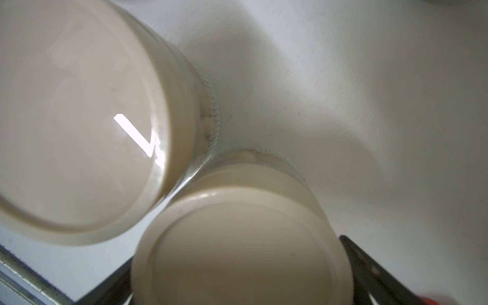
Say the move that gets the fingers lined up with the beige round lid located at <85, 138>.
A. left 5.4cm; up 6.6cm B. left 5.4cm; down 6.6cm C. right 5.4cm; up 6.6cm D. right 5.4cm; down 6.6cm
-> A. left 5.4cm; up 6.6cm
